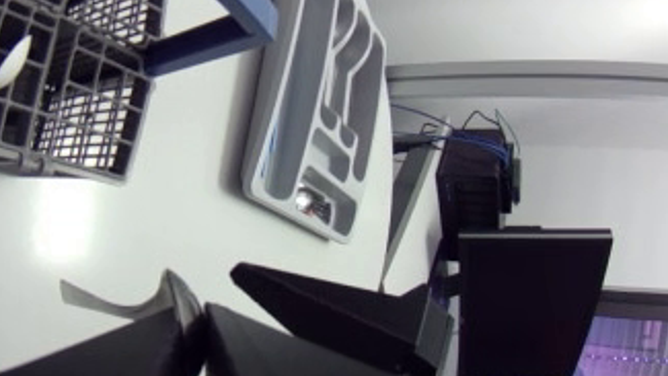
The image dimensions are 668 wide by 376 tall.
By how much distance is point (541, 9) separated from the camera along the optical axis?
995 mm

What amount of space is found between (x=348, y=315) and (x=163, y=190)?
0.292 metres

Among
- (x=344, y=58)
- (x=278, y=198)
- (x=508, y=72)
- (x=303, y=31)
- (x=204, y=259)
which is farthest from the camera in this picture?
(x=508, y=72)

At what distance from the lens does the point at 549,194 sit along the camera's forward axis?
205.8 centimetres

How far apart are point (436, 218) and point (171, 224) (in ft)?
3.710

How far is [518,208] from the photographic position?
211.5 centimetres

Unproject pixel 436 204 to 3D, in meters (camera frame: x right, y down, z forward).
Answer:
(0.325, 0.049, 1.437)

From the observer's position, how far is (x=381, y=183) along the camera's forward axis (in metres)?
0.954

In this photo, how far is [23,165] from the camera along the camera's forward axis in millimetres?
170

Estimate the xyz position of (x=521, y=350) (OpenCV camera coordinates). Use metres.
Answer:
(0.663, 0.523, 1.428)

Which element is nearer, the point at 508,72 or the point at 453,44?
the point at 508,72

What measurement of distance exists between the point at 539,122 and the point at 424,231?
0.915m

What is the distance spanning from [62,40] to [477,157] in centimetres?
131.2

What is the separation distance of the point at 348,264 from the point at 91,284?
524mm

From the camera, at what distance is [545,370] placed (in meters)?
1.452

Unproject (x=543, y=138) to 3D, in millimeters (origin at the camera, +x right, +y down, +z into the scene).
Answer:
(993, -222, 2015)

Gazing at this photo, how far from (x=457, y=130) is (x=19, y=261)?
4.565ft

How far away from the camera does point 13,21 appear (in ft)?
0.538

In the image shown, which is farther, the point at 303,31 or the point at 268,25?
the point at 303,31

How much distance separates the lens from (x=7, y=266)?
26.5cm

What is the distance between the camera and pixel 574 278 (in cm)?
118.5

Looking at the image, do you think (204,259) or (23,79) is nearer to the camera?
(23,79)

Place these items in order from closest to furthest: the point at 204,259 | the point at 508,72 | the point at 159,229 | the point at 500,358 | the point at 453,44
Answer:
the point at 159,229 < the point at 204,259 < the point at 508,72 < the point at 453,44 < the point at 500,358
